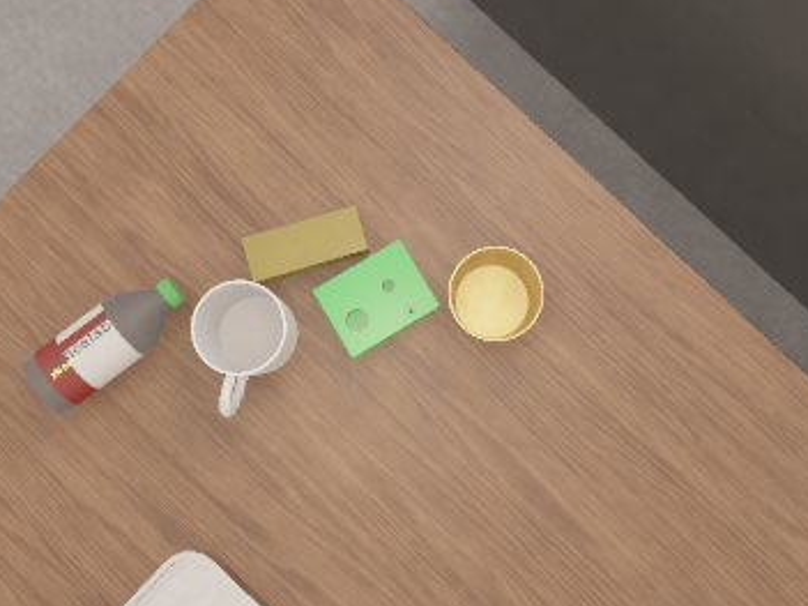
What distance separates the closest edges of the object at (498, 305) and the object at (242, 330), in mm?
Around 156 mm.

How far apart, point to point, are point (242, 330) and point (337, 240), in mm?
Around 138 mm.

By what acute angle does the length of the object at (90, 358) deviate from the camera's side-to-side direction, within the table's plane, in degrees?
Around 37°.

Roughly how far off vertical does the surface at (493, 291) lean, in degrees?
Around 90°.

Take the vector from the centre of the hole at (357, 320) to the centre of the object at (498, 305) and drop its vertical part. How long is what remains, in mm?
Around 140 mm.

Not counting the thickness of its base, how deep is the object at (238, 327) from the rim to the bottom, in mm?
Around 106 mm.

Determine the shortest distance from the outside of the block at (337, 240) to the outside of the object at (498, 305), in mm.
Around 94 mm.

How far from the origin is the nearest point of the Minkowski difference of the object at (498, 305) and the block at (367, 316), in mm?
Around 13 mm.

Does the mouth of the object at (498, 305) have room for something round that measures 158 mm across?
No.

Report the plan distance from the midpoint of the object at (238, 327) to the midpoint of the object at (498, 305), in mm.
Around 246 mm.

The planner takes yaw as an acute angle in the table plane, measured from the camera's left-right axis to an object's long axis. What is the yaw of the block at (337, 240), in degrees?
Around 16°.

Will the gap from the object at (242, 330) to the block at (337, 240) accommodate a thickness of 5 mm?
Yes.

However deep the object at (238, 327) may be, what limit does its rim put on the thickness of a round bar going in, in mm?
Around 85 mm.

